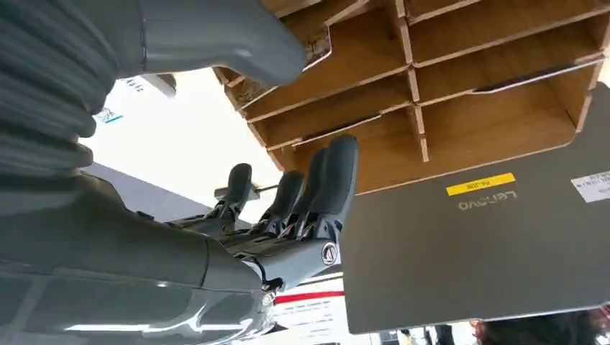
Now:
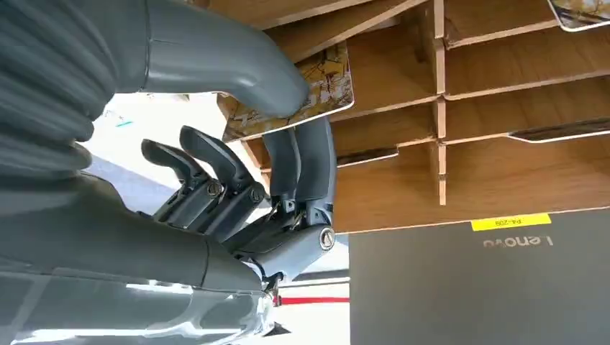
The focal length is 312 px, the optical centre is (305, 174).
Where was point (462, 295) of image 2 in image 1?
[444, 253]
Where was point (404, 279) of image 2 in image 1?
[391, 246]
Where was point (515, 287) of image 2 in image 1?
[489, 240]
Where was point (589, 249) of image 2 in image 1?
[548, 199]
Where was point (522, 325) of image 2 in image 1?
[497, 271]
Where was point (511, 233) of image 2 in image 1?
[482, 194]
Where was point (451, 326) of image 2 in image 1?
[436, 281]
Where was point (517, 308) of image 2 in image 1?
[492, 257]
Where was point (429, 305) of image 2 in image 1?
[415, 265]
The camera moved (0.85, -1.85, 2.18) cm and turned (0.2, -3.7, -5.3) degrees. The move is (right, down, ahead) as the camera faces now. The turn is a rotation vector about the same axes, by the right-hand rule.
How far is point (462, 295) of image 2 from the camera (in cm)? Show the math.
Match in image 1: (444, 253)
Lens distortion: small
Without the rotation = (444, 253) rotated by (-0.2, 3.7, 5.3) degrees = (461, 270)
Shift in y = 270 - 295 = -25 px
Pixels from centre = 270 - 174 = 96 px
Depth = (focal length * move down - pixels from centre * move ahead) / shift = (312 * (-1.85) - 96 * 2.18) / (-25) = (-577.2 - 209.28) / (-25) = -786.48 / (-25) = 31.5 cm
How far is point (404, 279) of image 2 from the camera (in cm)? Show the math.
Match in image 1: (391, 246)
Lens distortion: small
Without the rotation = (391, 246) rotated by (-0.2, 3.7, 5.3) degrees = (406, 257)
Shift in y = 257 - 279 = -22 px
Pixels from centre = 257 - 174 = 83 px
Depth = (focal length * move down - pixels from centre * move ahead) / shift = (312 * (-1.85) - 83 * 2.18) / (-22) = (-577.2 - 180.94) / (-22) = -758.14 / (-22) = 34.5 cm
